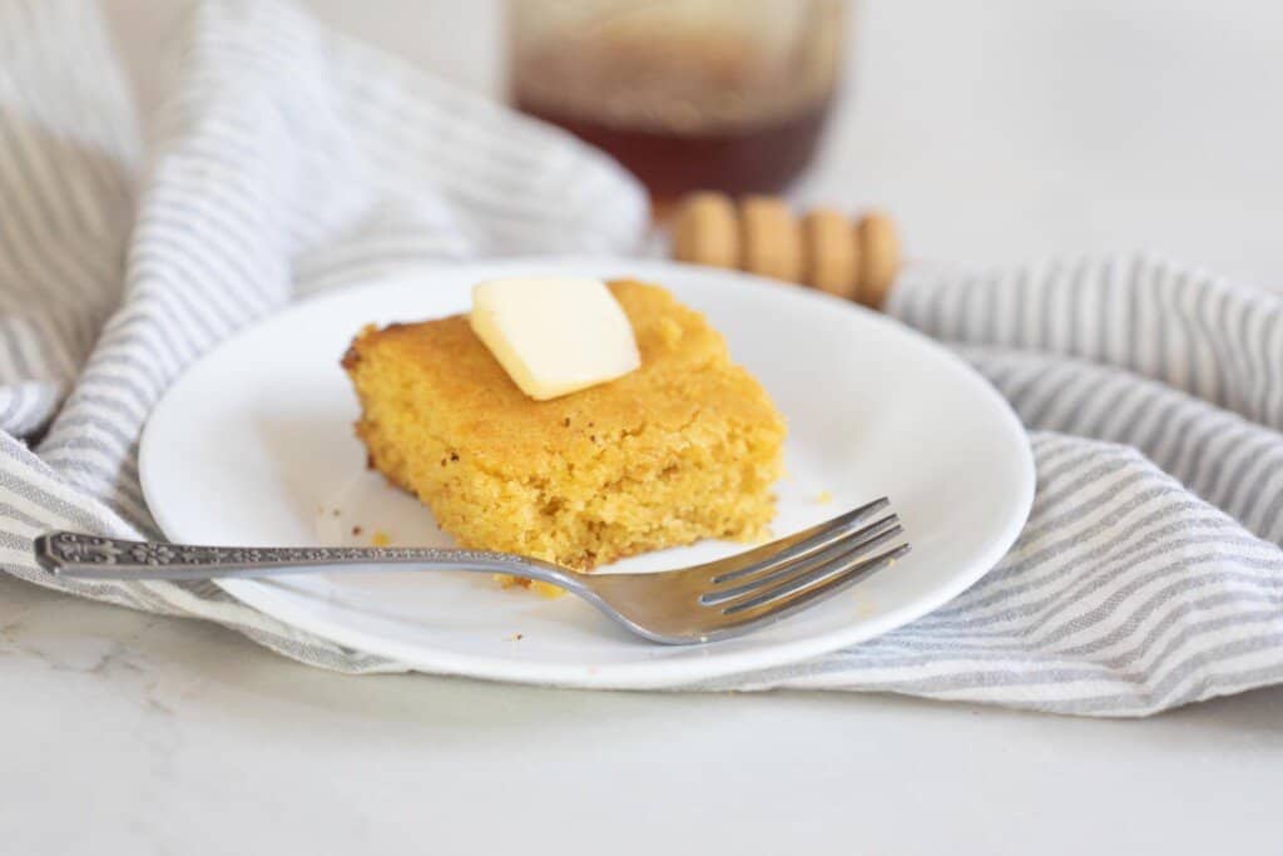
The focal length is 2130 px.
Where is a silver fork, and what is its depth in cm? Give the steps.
Pixel: (612, 594)
Opposite edges: (41, 563), (901, 555)
Apparent size = √((901 - 41)² + (563 - 555)²) = 860 px
True size ≈ 16.0 cm
Depth = focal length × true size / apparent size = 2130 × 16.0 / 860 = 39.6 cm
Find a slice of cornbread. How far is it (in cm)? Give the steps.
Pixel: (574, 443)
Opposite edges: (362, 420), (782, 459)
Apparent size = √((782 - 362)² + (459 - 420)²) = 422 px
True size ≈ 8.4 cm
Depth = focal length × true size / apparent size = 2130 × 8.4 / 422 = 42.4 cm
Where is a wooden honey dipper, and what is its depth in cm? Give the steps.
Pixel: (791, 243)
Opposite edges: (675, 222), (898, 263)
Apparent size = √((898 - 675)² + (263 - 222)²) = 227 px
True size ≈ 5.8 cm
Depth = focal length × true size / apparent size = 2130 × 5.8 / 227 = 54.4 cm
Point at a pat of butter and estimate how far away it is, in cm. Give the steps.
Pixel: (554, 332)
Opposite edges: (472, 310), (640, 357)
Apparent size = √((640 - 472)² + (357 - 310)²) = 174 px
True size ≈ 3.5 cm
Depth = focal length × true size / apparent size = 2130 × 3.5 / 174 = 42.8 cm
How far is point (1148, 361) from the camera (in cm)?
50.3
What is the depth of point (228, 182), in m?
0.509
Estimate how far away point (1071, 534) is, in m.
0.426
